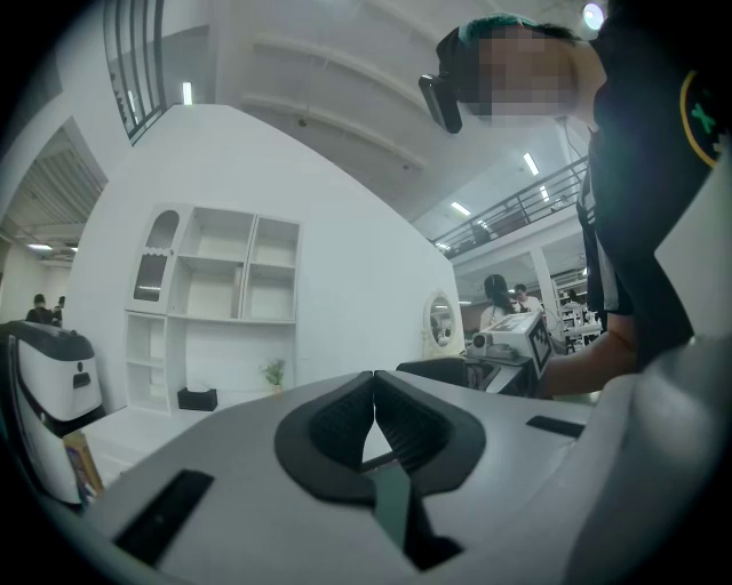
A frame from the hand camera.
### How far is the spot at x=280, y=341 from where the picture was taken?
Somewhere near 1.06 m.

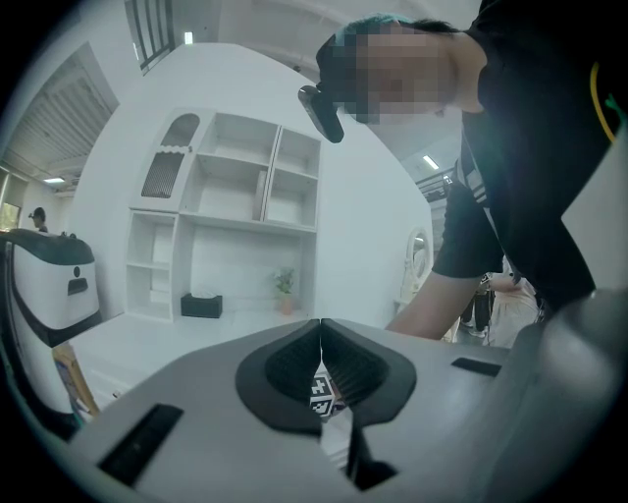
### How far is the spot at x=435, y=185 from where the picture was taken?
Somewhere near 3.28 m.

